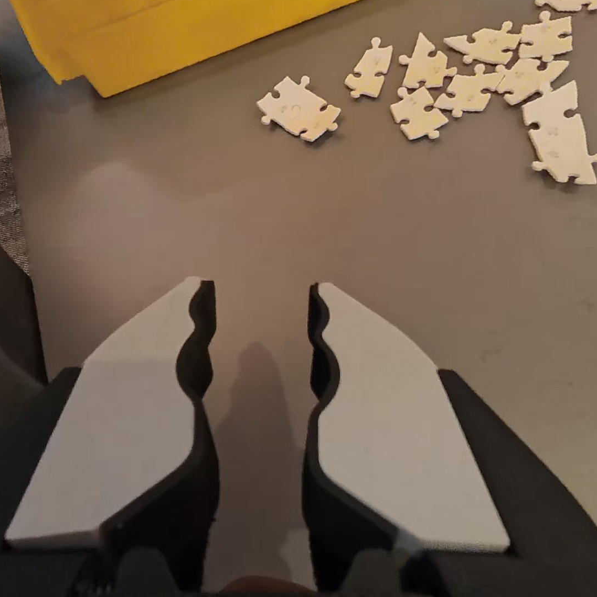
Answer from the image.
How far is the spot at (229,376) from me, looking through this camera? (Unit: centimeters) 23.1 cm
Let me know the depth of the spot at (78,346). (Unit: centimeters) 25.0 cm
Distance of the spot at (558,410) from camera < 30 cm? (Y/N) Y
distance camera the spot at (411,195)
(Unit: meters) 0.259 m
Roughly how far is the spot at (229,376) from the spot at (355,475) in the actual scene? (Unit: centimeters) 16.8 cm
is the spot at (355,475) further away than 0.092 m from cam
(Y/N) N
